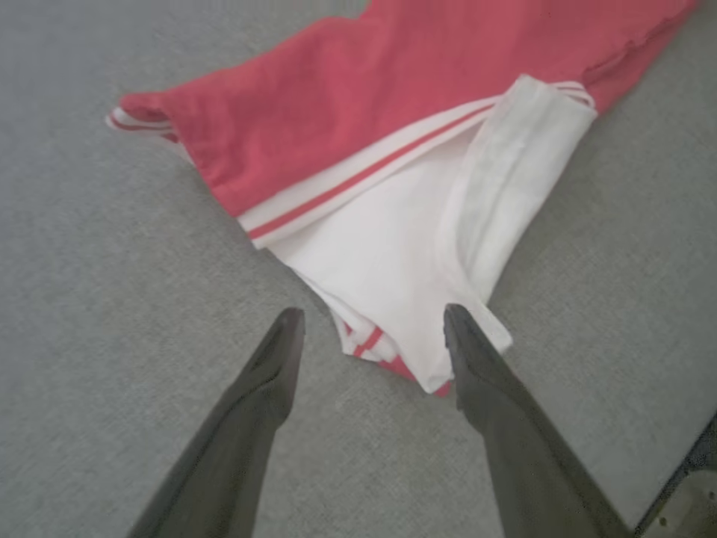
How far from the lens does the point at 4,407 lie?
141 mm

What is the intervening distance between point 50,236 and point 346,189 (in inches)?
5.29

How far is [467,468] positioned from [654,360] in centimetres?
10.9

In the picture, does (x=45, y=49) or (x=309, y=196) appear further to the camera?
(x=45, y=49)

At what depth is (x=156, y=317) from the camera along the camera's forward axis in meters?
0.153

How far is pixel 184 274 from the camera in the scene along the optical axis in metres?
0.159

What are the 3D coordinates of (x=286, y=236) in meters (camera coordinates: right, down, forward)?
(-0.029, -0.013, 0.149)

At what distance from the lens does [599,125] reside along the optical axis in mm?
194

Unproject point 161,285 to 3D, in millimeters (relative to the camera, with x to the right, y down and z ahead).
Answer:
(-84, 7, 158)

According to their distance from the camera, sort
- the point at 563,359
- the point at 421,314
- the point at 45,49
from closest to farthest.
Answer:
the point at 421,314 < the point at 563,359 < the point at 45,49

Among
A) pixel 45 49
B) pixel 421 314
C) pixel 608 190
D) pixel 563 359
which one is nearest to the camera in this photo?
pixel 421 314

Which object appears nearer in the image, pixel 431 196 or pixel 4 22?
pixel 431 196

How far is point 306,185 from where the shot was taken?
0.152 meters

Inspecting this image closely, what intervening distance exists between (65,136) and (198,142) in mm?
96

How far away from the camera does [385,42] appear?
16.8 centimetres

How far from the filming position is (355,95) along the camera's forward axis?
0.530 ft

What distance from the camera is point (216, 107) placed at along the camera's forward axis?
14.3 cm

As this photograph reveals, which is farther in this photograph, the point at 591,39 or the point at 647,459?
the point at 591,39

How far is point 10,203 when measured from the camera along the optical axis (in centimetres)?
17.0

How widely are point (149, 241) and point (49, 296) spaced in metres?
0.047

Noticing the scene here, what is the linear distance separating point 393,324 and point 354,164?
0.070 m

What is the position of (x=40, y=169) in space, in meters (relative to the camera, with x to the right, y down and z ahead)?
(-0.152, -0.048, 0.176)

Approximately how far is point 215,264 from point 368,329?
7.4cm
